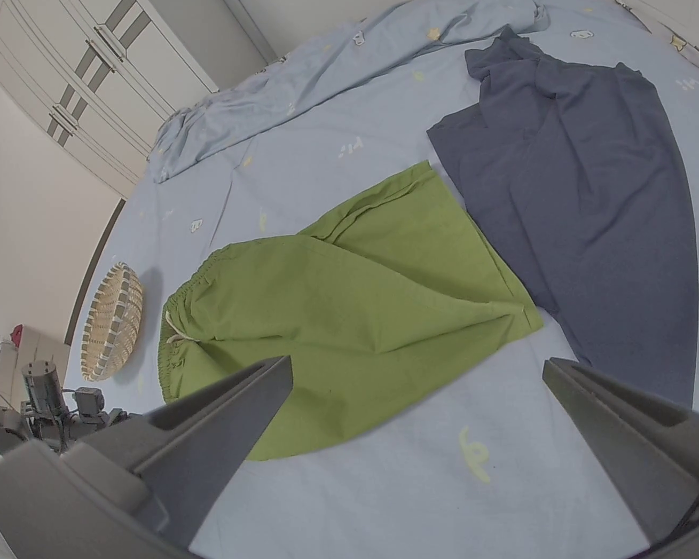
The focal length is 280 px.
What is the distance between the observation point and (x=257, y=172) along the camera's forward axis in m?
0.568

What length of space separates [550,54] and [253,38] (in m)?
1.640

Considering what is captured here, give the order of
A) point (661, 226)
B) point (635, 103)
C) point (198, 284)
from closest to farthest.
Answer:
point (661, 226) → point (635, 103) → point (198, 284)

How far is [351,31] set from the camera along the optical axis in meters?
0.560

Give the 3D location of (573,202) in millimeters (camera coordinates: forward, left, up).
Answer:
(223, -235, 75)

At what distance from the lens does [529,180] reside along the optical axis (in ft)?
0.836

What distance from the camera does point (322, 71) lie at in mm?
568

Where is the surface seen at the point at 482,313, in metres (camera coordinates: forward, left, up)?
(0.218, -0.111, -0.031)

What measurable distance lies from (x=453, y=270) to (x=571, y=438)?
19.2 cm

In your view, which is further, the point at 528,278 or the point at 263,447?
the point at 263,447

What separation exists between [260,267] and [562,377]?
1.164ft

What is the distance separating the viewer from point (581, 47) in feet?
0.926

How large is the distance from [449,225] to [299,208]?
0.253 meters

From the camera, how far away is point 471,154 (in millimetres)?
311

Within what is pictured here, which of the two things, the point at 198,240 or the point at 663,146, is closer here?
the point at 663,146

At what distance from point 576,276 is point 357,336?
0.726ft

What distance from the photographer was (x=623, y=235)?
183 mm

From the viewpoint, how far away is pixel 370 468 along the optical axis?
25.0cm

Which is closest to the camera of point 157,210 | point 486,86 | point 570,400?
point 570,400

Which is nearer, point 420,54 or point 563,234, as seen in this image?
point 563,234

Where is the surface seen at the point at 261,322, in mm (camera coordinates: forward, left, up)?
(329, 103, -51)

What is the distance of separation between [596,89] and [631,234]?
0.260 m

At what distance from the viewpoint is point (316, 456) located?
0.280m
